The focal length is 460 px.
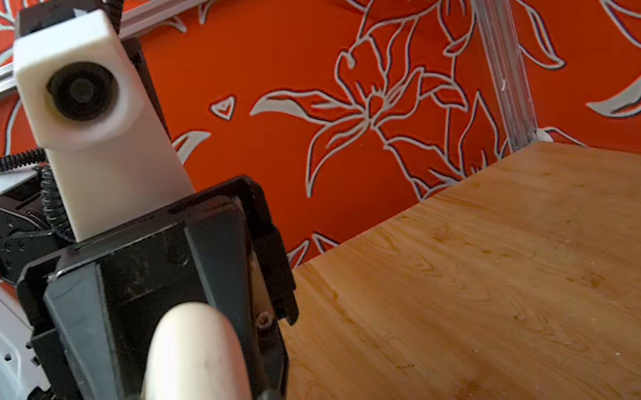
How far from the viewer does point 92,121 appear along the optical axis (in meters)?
0.126

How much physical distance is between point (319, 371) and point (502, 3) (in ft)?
2.134

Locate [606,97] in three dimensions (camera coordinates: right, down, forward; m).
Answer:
(0.399, -0.146, 0.783)

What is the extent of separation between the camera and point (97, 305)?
13.5 cm

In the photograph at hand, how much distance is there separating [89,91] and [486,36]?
85.3 centimetres

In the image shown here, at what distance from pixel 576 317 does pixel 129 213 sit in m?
0.464

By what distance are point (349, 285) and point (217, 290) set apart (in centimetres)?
53.0

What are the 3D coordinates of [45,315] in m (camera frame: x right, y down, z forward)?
(-0.103, 0.042, 0.156)

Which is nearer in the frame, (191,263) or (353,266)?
(191,263)

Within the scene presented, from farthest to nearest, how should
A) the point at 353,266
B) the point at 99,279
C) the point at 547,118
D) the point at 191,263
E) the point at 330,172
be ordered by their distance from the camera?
the point at 547,118 > the point at 330,172 > the point at 353,266 > the point at 191,263 > the point at 99,279

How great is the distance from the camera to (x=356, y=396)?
0.488 metres

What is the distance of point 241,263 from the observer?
14.5cm

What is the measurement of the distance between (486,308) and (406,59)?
1.390 ft

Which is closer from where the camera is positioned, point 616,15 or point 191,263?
point 191,263

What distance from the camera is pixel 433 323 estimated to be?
1.812 feet

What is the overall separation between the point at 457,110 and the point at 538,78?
12.9 cm

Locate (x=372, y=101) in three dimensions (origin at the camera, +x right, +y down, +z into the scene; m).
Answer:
(0.079, -0.158, 0.807)

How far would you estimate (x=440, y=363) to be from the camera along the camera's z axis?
0.500 m

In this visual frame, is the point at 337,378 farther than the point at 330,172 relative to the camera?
No

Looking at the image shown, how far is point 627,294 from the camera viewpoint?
1.717 ft

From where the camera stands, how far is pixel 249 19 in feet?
2.249

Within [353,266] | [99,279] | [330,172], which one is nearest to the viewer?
[99,279]

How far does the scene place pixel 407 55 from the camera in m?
0.817
